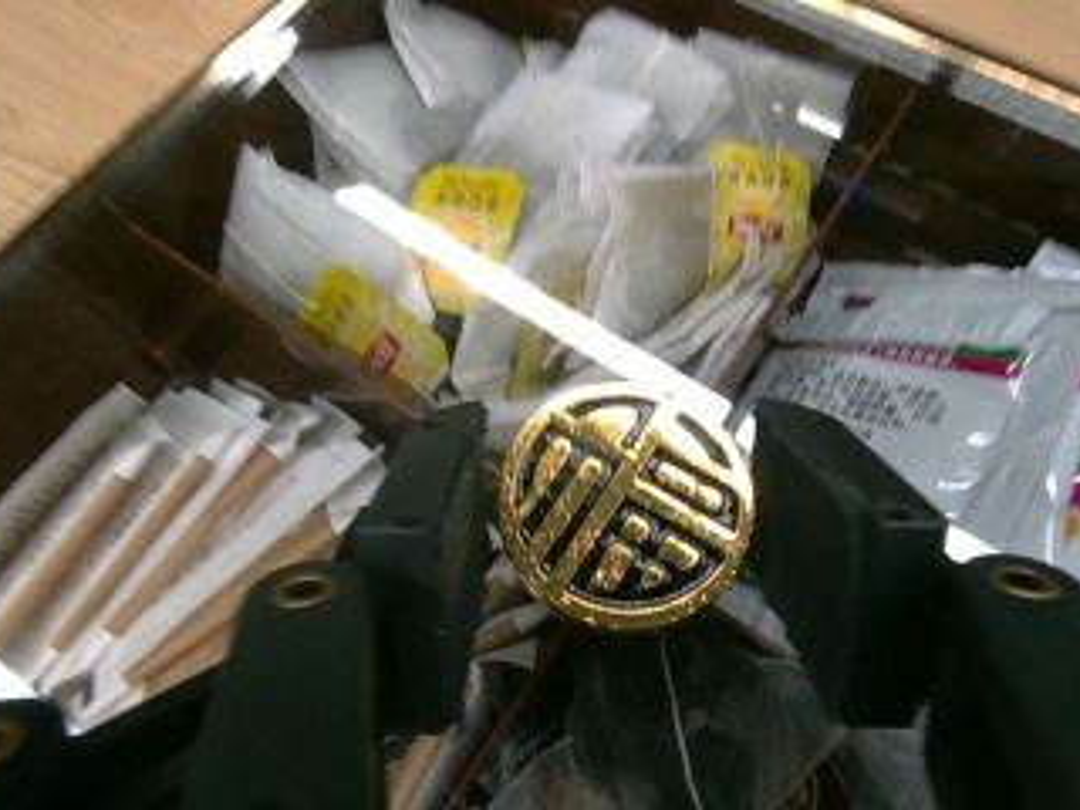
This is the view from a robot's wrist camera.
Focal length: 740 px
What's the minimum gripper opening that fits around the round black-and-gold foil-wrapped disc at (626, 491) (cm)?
3.0 cm
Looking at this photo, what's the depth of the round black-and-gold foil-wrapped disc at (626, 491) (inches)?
3.4 in
